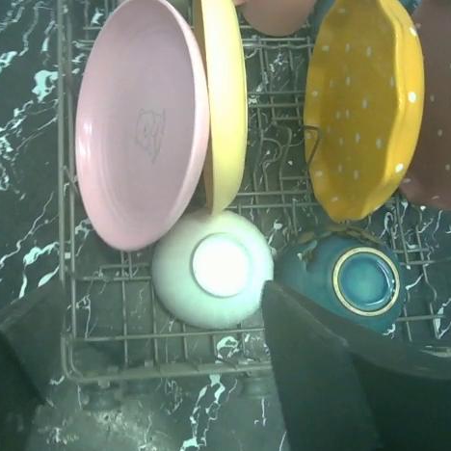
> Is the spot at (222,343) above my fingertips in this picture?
No.
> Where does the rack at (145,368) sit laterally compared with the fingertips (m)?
Left 0.020 metres.
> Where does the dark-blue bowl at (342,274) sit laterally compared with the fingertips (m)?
Right 0.154 metres.
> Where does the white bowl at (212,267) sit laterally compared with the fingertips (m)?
Right 0.041 metres.
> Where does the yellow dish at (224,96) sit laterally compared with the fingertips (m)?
Right 0.040 metres.
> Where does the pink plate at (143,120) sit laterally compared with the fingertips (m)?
Left 0.017 metres.
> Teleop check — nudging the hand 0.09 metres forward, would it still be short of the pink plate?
Yes.
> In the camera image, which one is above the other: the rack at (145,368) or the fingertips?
The fingertips.
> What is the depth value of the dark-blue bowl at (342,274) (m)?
0.360 metres.
